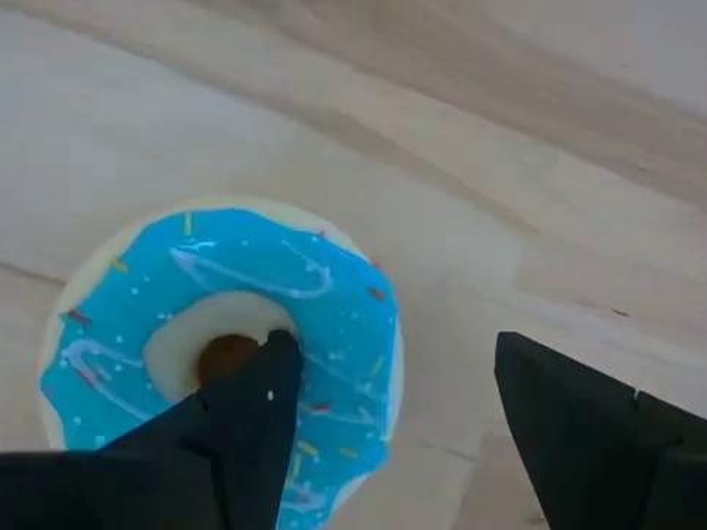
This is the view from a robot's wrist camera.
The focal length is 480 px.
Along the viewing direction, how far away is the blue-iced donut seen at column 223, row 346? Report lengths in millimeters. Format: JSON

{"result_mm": 103}

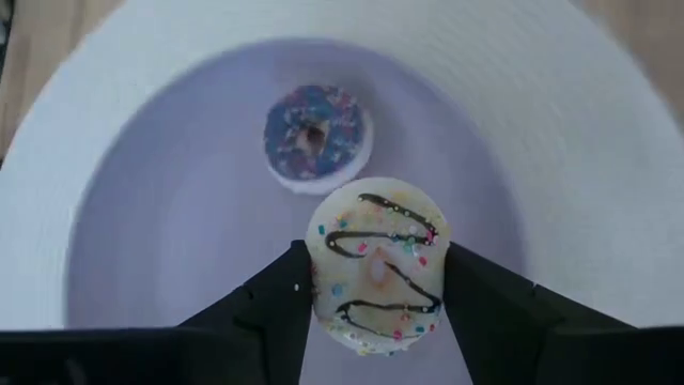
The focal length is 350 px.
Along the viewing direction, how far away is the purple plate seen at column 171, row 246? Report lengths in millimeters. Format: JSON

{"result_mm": 167}

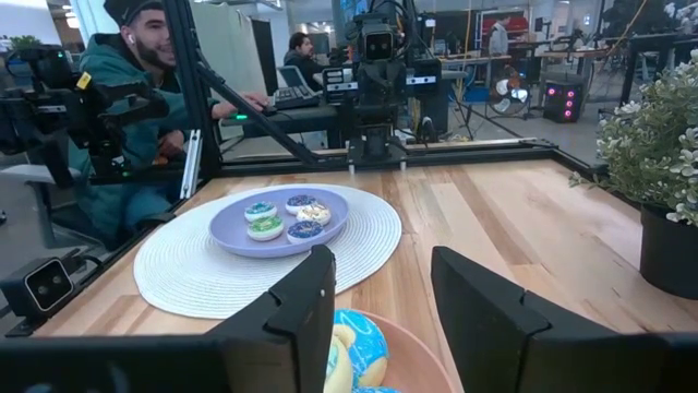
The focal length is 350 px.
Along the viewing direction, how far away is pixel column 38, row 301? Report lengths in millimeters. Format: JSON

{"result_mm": 354}

